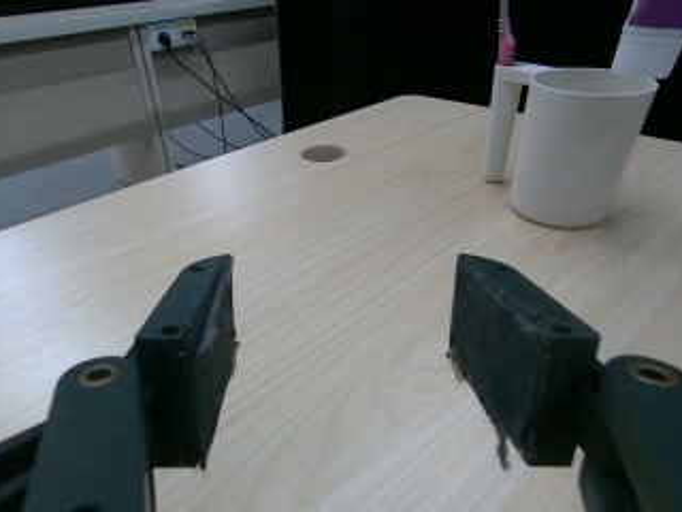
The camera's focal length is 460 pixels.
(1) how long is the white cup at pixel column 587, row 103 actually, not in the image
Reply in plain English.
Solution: The span of the white cup at pixel column 587, row 103 along its longest direction is 11.7 centimetres.
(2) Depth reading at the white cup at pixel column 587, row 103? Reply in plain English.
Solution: The camera sees the white cup at pixel column 587, row 103 at a depth of 28.2 centimetres.
